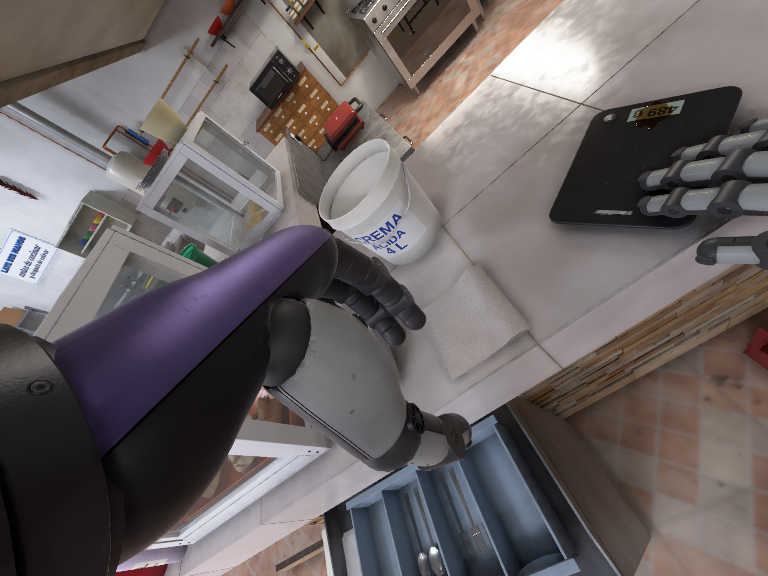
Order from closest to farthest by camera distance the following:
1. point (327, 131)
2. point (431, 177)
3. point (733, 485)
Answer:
1. point (431, 177)
2. point (733, 485)
3. point (327, 131)

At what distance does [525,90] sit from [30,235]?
5638 millimetres

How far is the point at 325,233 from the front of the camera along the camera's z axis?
20.1 cm

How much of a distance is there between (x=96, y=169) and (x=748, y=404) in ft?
17.887

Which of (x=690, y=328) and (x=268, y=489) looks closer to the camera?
(x=268, y=489)

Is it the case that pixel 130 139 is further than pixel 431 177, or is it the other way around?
pixel 130 139

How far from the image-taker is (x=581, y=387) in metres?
1.032

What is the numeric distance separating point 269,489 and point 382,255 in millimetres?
559

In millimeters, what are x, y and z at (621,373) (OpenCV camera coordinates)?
(840, 302, 1064)

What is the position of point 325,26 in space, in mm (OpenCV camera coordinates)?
(-628, -2809, 3233)

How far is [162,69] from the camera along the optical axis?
309.8cm

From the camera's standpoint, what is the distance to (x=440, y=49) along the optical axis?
3.000 m

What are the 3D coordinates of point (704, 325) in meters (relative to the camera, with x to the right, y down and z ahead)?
(1.027, 0.120, 0.964)

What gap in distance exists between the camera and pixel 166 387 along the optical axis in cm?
7.8

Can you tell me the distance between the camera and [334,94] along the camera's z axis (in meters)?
3.670

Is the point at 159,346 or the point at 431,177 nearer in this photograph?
the point at 159,346

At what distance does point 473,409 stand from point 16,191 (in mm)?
5273

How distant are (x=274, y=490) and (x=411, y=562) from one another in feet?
1.244

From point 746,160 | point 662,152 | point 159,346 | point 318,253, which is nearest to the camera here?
point 159,346

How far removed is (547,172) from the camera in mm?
542

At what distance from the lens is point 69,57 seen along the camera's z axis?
5.831ft

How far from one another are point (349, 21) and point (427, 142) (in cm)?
350.6

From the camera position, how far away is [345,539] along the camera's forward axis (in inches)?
34.49
